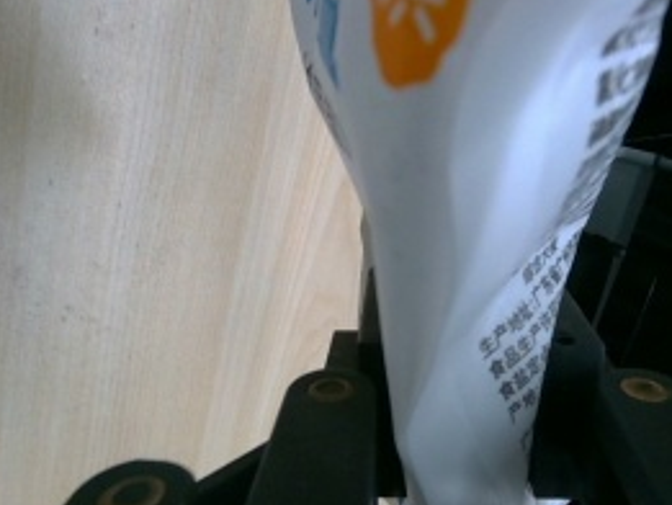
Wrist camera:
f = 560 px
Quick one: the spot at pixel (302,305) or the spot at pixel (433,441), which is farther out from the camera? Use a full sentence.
Out of the spot at pixel (433,441) and the spot at pixel (302,305), the one further from the camera is the spot at pixel (302,305).

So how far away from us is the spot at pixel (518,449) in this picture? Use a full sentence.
The spot at pixel (518,449) is at a depth of 0.074 m.

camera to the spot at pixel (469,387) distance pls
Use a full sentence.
Along the camera's viewing axis, the spot at pixel (469,387) is 0.067 m out.

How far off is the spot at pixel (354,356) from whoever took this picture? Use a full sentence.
The depth of the spot at pixel (354,356) is 0.087 m.

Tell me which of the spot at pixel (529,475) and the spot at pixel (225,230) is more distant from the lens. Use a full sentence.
Of the spot at pixel (529,475) and the spot at pixel (225,230), the more remote from the camera is the spot at pixel (225,230).

